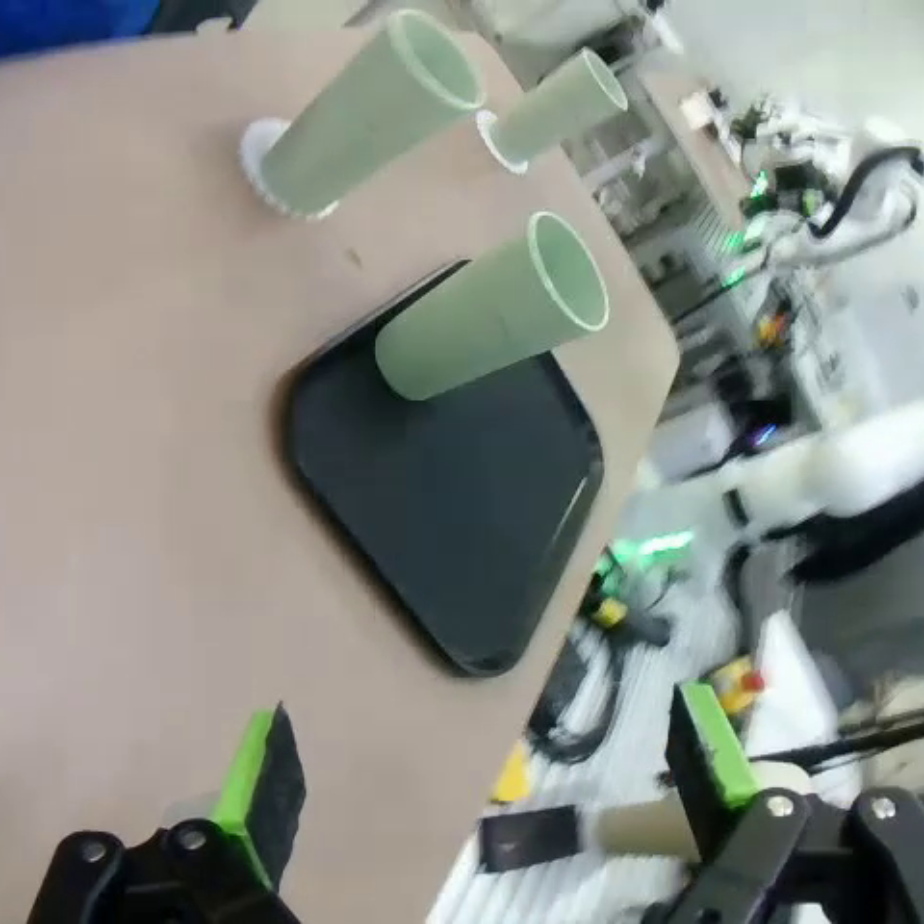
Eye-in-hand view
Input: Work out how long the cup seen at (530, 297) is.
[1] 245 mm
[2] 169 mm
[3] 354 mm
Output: 2
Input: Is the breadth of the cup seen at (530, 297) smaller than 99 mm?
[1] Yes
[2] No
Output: 1
